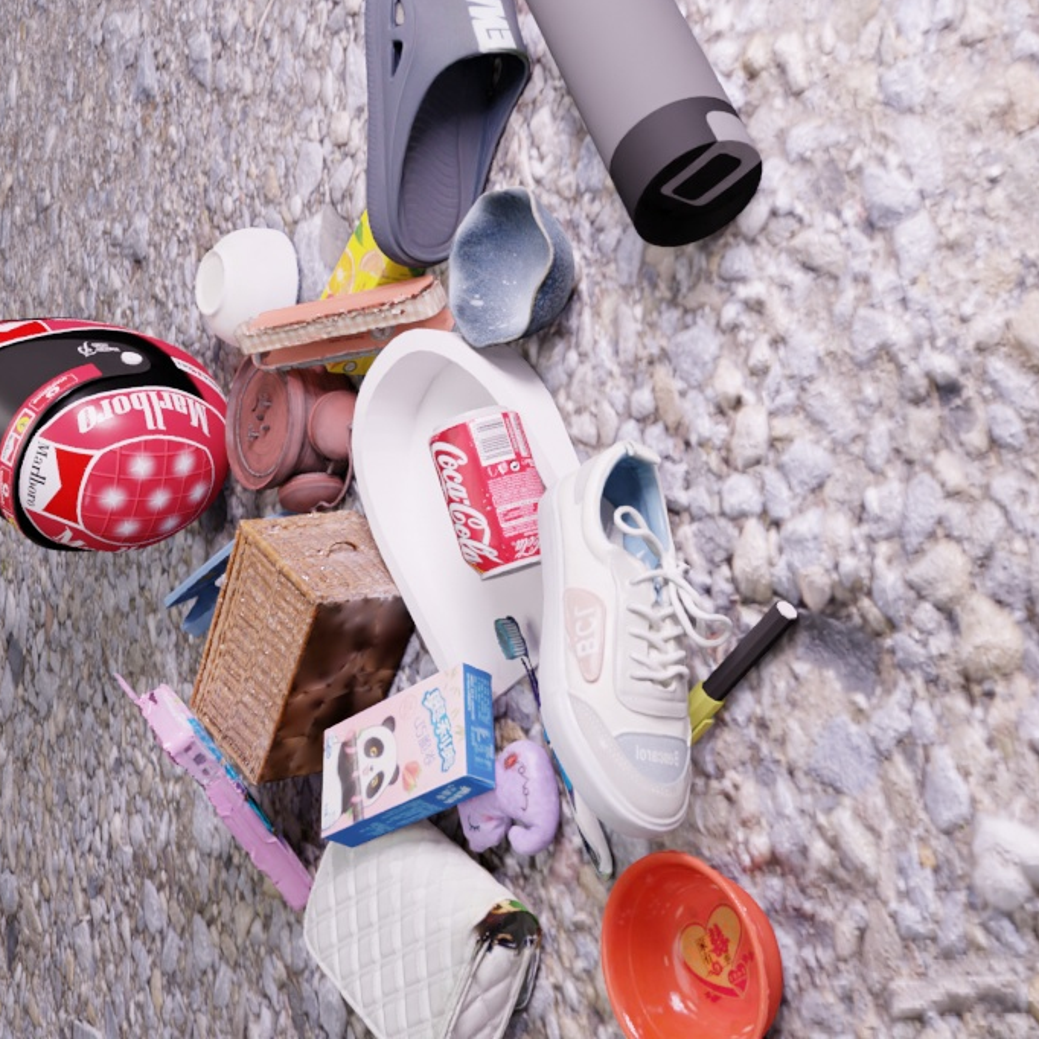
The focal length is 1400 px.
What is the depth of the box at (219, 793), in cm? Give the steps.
Opposite edges: (127, 682), (296, 910)
Physical span across the line of sight ≈ 23.7 cm
Span in the image = √((296 - 127)² + (910 - 682)²) = 284 px
Distance from the camera = focal length · physical span / span in the image = 1400 · 23.7 / 284 = 116.8 cm
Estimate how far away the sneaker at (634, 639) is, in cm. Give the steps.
Opposite edges: (631, 443), (639, 837)
Physical span across the line of sight ≈ 23.1 cm
Span in the image = √((639 - 631)² + (837 - 443)²) = 394 px
Distance from the camera = focal length · physical span / span in the image = 1400 · 23.1 / 394 = 82.1 cm
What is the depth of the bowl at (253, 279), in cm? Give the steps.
Opposite edges: (235, 230), (235, 346)
Physical span across the line of sight ≈ 10.6 cm
Span in the image = 346 - 230 = 116 px
Distance from the camera = focal length · physical span / span in the image = 1400 · 10.6 / 116 = 127.9 cm
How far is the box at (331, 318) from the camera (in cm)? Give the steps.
Opposite edges: (241, 351), (446, 304)
Physical span across the line of sight ≈ 16.4 cm
Span in the image = √((446 - 241)² + (351 - 304)²) = 210 px
Distance from the camera = focal length · physical span / span in the image = 1400 · 16.4 / 210 = 109.3 cm
